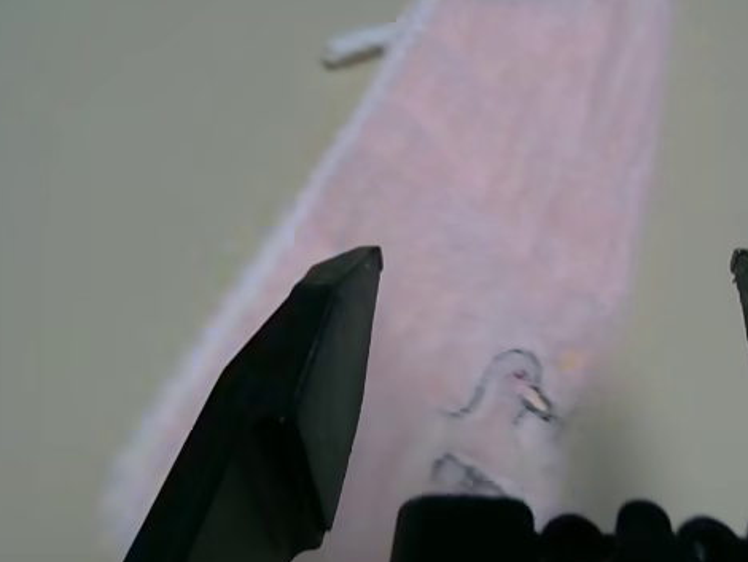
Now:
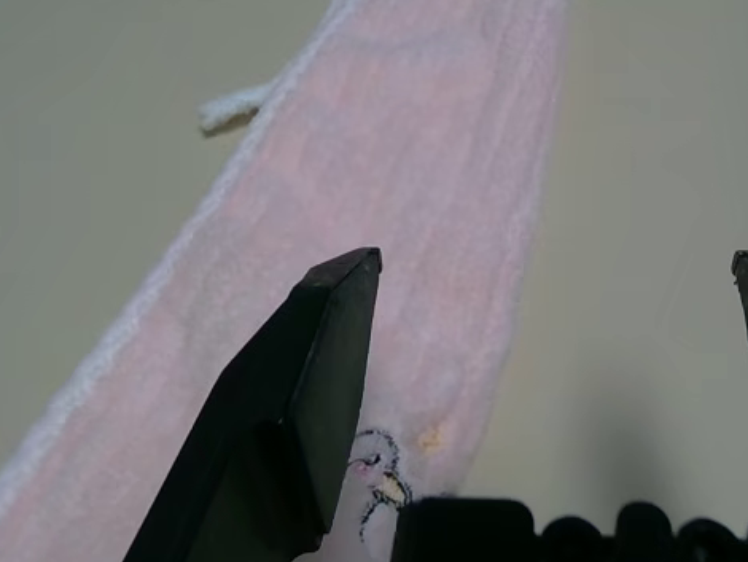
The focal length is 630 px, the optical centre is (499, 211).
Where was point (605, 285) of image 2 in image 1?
[712, 242]
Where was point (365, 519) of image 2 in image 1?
[513, 422]
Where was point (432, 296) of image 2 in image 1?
[562, 238]
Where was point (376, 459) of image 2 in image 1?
[523, 373]
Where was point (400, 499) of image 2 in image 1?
[541, 408]
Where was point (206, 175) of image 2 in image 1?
[338, 108]
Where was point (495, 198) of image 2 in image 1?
[615, 153]
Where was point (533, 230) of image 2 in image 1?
[649, 185]
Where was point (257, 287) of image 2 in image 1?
[400, 215]
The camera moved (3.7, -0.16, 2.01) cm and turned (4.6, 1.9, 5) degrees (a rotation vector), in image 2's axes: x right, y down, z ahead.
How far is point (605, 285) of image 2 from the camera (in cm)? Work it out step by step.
In image 1: (712, 242)
Lens distortion: small
Corrected for the turn = (712, 242) rotated by (-4.6, -1.9, -5) degrees = (694, 275)
Parallax in x = 694 − 605 = 89 px
Pixels from centre = 694 − 499 = 195 px
Depth = (focal length × move right − pixels from centre × move ahead) / parallax = (630 × 3.7 − 195 × 2.01) / 89 = (2331 − 391.95) / 89 = 1939.05 / 89 = 21.8 cm
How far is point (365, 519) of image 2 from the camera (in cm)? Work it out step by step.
In image 1: (513, 422)
Lens distortion: small
Corrected for the turn = (513, 422) rotated by (-4.6, -1.9, -5) degrees = (513, 479)
Parallax in x = 513 − 365 = 148 px
Pixels from centre = 513 − 499 = 14 px
Depth = (focal length × move right − pixels from centre × move ahead) / parallax = (630 × 3.7 − 14 × 2.01) / 148 = (2331 − 28.14) / 148 = 2302.86 / 148 = 15.6 cm
